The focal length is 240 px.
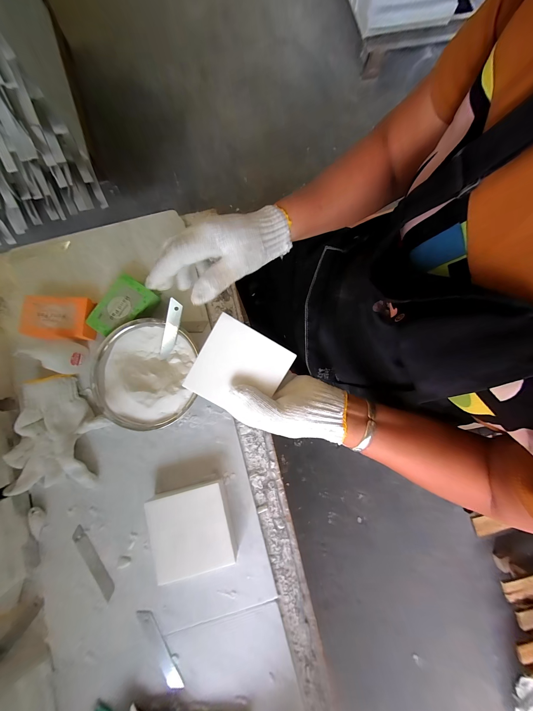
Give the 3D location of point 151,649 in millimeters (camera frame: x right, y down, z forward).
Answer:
(-153, 389, 315)

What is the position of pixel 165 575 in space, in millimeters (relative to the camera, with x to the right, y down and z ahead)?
(-127, 277, 299)

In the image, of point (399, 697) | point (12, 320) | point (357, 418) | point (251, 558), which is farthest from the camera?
point (399, 697)

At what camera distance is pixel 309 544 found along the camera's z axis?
105.7cm

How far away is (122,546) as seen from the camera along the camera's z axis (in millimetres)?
331

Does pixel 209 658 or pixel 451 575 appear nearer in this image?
pixel 209 658

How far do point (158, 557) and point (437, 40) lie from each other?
273.0 cm

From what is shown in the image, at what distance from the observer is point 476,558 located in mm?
1061

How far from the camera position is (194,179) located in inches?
61.50

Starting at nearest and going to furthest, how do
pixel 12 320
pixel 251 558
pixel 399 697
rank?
pixel 251 558
pixel 12 320
pixel 399 697

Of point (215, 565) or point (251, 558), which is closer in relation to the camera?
point (215, 565)

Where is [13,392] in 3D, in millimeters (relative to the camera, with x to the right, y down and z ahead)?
(-392, 57, 369)

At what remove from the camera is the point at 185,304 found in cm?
37.3

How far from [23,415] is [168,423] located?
7.92 inches

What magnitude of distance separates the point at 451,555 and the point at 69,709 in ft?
4.539

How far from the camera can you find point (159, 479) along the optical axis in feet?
1.132

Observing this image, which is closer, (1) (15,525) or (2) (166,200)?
(1) (15,525)

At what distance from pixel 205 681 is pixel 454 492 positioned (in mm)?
402

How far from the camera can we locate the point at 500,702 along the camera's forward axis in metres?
0.946

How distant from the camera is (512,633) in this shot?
1015 millimetres

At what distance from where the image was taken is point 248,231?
0.249 m

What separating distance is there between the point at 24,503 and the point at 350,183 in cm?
60.8

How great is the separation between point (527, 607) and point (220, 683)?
141.0 centimetres
